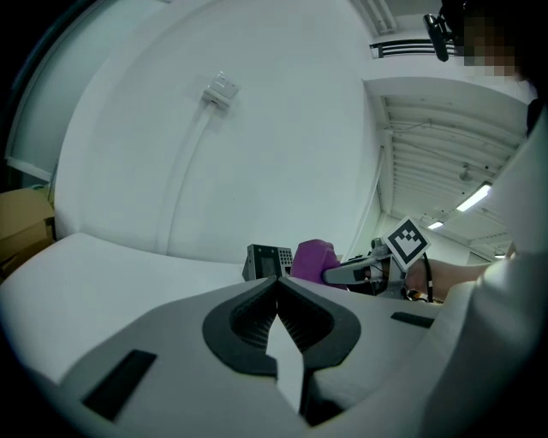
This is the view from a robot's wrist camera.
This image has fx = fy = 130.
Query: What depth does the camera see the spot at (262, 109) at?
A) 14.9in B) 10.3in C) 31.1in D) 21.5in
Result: A) 14.9in
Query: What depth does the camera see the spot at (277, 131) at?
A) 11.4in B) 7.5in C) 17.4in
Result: C) 17.4in
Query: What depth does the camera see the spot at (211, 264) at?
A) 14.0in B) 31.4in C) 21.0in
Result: A) 14.0in
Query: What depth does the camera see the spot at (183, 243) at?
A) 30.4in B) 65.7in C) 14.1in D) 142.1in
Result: C) 14.1in
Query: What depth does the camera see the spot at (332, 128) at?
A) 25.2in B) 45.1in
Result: A) 25.2in
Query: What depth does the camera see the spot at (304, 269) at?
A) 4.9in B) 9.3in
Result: B) 9.3in
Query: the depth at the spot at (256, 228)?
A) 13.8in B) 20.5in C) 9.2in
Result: B) 20.5in
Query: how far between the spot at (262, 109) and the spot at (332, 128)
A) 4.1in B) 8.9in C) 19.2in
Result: C) 19.2in
